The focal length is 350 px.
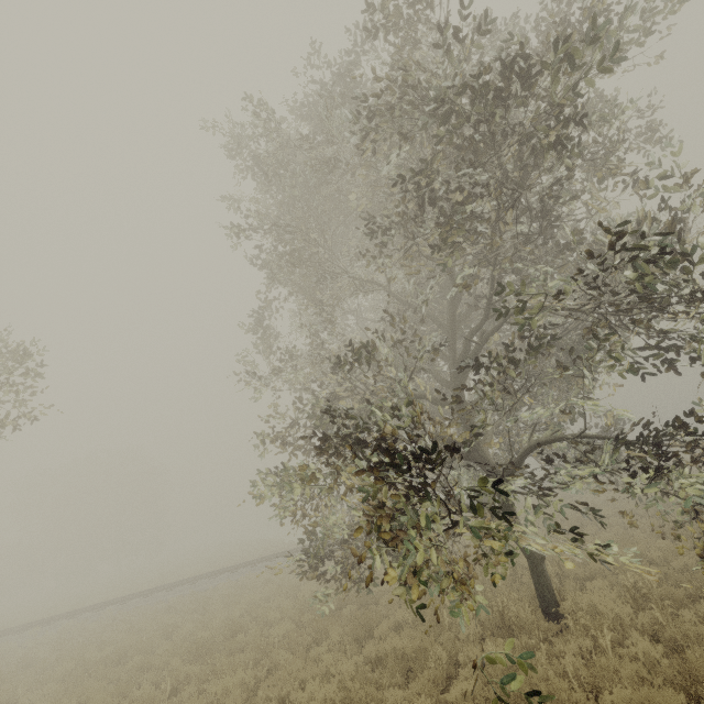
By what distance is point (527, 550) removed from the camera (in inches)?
182

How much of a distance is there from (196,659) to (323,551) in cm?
532

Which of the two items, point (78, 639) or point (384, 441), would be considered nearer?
point (384, 441)

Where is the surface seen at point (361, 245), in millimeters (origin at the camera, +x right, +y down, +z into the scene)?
(306, -3470, 11508)

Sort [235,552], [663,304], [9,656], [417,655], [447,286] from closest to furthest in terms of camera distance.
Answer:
[663,304]
[417,655]
[447,286]
[9,656]
[235,552]

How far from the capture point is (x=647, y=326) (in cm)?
566

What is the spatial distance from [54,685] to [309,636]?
8.14 m

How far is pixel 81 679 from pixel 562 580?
13.4 meters

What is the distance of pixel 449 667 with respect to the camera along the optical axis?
278 inches

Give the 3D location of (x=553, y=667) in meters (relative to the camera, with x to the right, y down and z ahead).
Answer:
(3.36, 5.24, 5.86)

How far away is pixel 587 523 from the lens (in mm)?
13922

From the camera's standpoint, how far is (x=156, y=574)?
109 feet

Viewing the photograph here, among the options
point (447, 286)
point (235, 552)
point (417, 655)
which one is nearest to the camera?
point (417, 655)

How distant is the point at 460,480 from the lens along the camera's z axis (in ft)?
12.5

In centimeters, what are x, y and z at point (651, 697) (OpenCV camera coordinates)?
(370, 427, 435)

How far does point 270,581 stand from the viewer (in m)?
18.2

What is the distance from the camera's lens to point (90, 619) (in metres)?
19.0

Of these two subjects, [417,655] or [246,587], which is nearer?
[417,655]

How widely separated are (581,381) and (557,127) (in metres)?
7.14

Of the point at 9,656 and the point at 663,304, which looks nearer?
the point at 663,304

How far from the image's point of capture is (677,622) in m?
6.36

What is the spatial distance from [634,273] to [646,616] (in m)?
6.66
